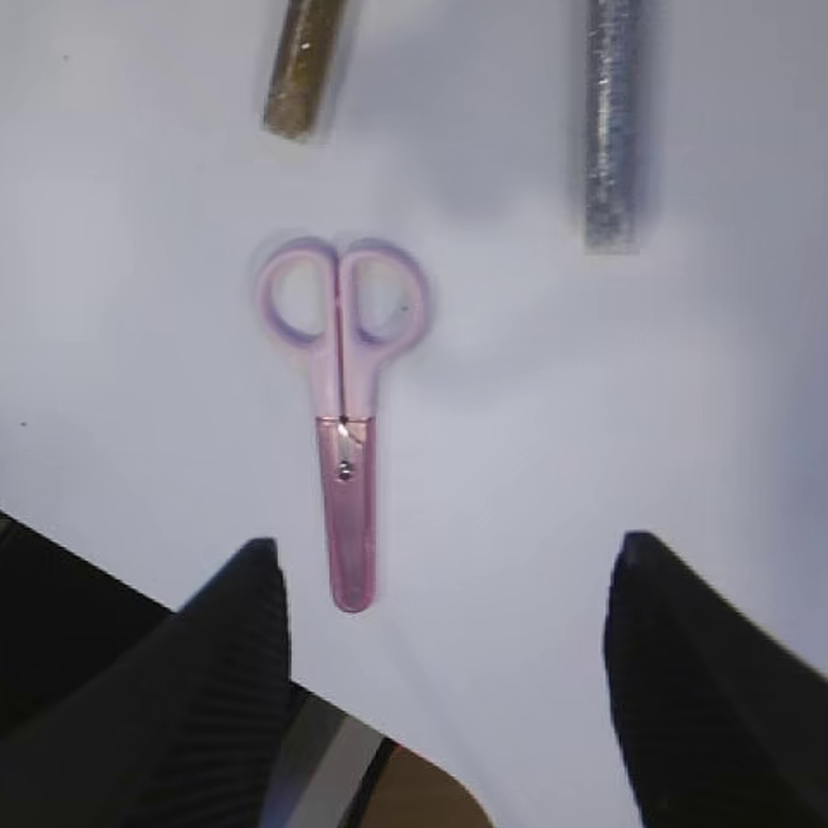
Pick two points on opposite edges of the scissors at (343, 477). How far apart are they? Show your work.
True size ≈ 12.1 cm
Edge pixels: (343, 252), (343, 609)
Apparent size = 609 − 252 = 357 px
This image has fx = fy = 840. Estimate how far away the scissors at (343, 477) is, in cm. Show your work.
Distance = focal length × true size ÷ apparent size = 840 × 12.1 ÷ 357 = 28.5 cm
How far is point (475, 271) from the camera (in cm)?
26.2
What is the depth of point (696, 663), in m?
0.086
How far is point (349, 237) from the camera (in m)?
0.263
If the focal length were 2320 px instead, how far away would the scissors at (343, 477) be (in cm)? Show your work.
Distance = focal length × true size ÷ apparent size = 2320 × 12.1 ÷ 357 = 78.6 cm
